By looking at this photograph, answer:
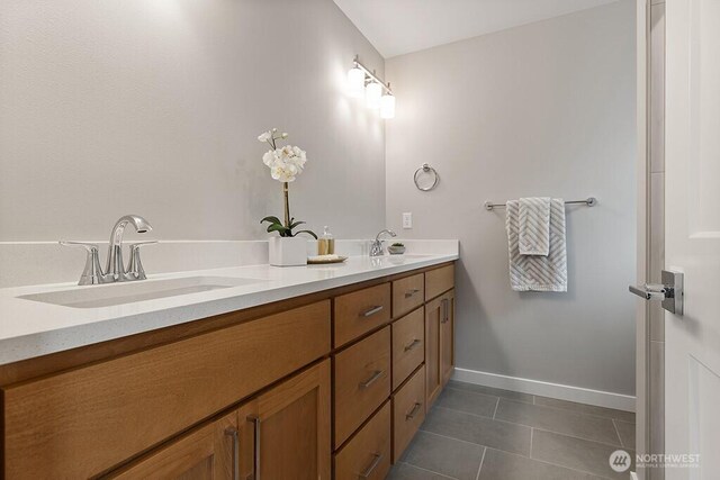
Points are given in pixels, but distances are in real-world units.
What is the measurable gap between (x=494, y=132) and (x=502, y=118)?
0.09 metres

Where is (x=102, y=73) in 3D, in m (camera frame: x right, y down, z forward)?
(-0.69, -0.45, 0.91)

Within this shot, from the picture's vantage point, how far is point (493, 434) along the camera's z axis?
1646mm

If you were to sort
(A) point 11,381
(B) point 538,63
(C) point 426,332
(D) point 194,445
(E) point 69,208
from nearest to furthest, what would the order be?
(A) point 11,381 → (D) point 194,445 → (E) point 69,208 → (C) point 426,332 → (B) point 538,63

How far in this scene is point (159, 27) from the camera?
1050mm

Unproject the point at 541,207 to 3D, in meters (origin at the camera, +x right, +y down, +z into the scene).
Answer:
(1.05, -0.19, 1.95)

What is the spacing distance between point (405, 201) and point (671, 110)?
1892 mm

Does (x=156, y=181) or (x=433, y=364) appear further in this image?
(x=433, y=364)

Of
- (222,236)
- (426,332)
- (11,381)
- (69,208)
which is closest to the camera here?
(11,381)

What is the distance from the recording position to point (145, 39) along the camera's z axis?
1.01 m

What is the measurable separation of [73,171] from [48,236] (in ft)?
0.57

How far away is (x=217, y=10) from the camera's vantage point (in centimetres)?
124

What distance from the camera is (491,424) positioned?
5.71 ft

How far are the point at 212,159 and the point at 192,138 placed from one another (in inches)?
3.6

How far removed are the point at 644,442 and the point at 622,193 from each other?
1310 mm

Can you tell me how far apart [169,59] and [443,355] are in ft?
6.27

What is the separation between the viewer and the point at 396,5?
77.1 inches

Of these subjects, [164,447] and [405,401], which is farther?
[405,401]

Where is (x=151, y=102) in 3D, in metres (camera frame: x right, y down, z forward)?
(-0.64, -0.42, 1.03)

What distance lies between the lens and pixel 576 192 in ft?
6.49

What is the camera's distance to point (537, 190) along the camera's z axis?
6.79 ft

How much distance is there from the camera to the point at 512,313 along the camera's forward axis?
2.15 m
